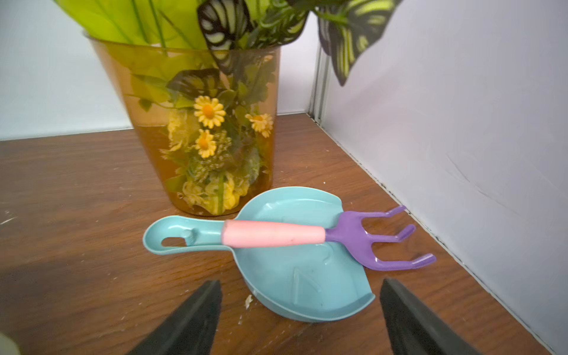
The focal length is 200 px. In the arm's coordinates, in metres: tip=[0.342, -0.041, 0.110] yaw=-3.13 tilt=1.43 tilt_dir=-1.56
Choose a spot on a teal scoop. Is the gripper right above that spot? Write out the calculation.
Teal scoop: pixel (291, 277)
Spot straight below the gripper: below the image
Error right in the image ≈ 0.001 m
Error up in the image ≈ 0.060 m
Image right, in the arm's axes = (cos(yaw), sin(yaw)) = (cos(-3.13), sin(-3.13)) = (-1.000, -0.012)
Image up, in the arm's axes = (-sin(yaw), cos(yaw)) = (0.012, -1.000)
Move = error right × image right + error up × image up = 0.001 × (-1.000, -0.012) + 0.060 × (0.012, -1.000) = (0.000, -0.060) m
Goal = tip + move = (0.342, -0.041) + (0.000, -0.060) = (0.342, -0.101) m
Length of the move = √(0.000² + (-0.060)²) = 0.060 m
Lined up (within 0.02 m)? 0.060 ≥ 0.02, so no
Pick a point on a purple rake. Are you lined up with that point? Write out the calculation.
Purple rake: pixel (277, 233)
Spot straight below the gripper: below the image
Error right in the image ≈ -0.016 m
Error up in the image ≈ 0.088 m
Image right, in the arm's axes = (cos(yaw), sin(yaw)) = (cos(-3.13), sin(-3.13)) = (-1.000, -0.012)
Image up, in the arm's axes = (-sin(yaw), cos(yaw)) = (0.012, -1.000)
Move = error right × image right + error up × image up = -0.016 × (-1.000, -0.012) + 0.088 × (0.012, -1.000) = (0.017, -0.088) m
Goal = tip + move = (0.342, -0.041) + (0.017, -0.088) = (0.359, -0.129) m
Length of the move = √(0.017² + (-0.088)²) = 0.090 m
Lined up (within 0.02 m)? 0.090 ≥ 0.02, so no
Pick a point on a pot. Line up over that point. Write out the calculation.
Pot: pixel (138, 92)
Spot straight below the gripper: below the image
Error right in the image ≈ -0.135 m
Error up in the image ≈ 0.125 m
Image right, in the arm's axes = (cos(yaw), sin(yaw)) = (cos(-3.13), sin(-3.13)) = (-1.000, -0.012)
Image up, in the arm's axes = (-sin(yaw), cos(yaw)) = (0.012, -1.000)
Move = error right × image right + error up × image up = -0.135 × (-1.000, -0.012) + 0.125 × (0.012, -1.000) = (0.137, -0.123) m
Goal = tip + move = (0.342, -0.041) + (0.137, -0.123) = (0.479, -0.164) m
Length of the move = √(0.137² + (-0.123)²) = 0.184 m
Lined up to begin with (within 0.02 m)? 0.184 ≥ 0.02, so no
